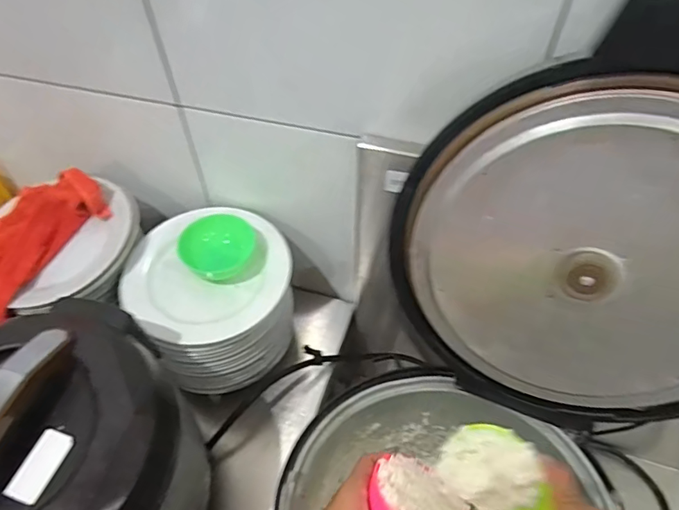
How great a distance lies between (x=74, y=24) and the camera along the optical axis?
644mm

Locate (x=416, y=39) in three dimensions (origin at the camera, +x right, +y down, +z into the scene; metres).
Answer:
(0.092, -0.256, 0.628)

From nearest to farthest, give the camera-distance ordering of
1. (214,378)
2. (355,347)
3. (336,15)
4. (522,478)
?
1. (522,478)
2. (336,15)
3. (214,378)
4. (355,347)

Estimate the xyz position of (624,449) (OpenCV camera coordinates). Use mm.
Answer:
(539, 371, 944)

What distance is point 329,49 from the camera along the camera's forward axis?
0.605m

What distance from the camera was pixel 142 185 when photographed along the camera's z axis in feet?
2.636

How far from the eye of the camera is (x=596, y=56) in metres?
0.390

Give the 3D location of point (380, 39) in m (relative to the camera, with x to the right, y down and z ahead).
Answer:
(0.047, -0.254, 0.619)

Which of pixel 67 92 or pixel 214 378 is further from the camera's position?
pixel 67 92

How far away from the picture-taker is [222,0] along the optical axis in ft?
1.748

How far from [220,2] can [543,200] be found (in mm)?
379

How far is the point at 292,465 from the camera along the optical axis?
550 mm

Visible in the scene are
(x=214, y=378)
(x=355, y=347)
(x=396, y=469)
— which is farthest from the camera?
(x=355, y=347)

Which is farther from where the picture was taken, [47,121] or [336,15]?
[47,121]

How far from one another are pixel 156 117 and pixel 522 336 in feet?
2.001

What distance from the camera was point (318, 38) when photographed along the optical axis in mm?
595

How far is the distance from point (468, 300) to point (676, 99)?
0.242 metres

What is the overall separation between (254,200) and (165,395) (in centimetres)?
38.5

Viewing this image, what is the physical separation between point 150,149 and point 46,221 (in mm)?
195

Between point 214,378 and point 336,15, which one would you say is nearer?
point 336,15

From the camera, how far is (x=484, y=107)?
1.427 feet

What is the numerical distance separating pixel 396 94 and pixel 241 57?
0.641 ft

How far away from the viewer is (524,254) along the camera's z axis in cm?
49.3
